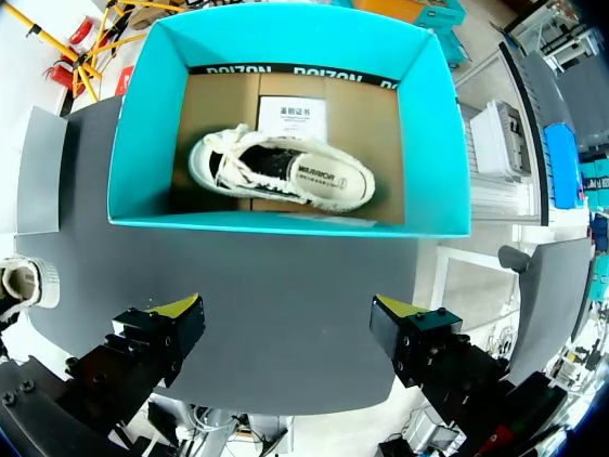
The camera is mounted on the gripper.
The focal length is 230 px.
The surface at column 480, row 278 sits 114 cm from the camera.
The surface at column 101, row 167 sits 31 cm from the camera.
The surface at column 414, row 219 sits 33 cm from the camera.
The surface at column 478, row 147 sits 103 cm from the camera.
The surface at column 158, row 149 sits 27 cm from the camera.
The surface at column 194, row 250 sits 34 cm from the camera.
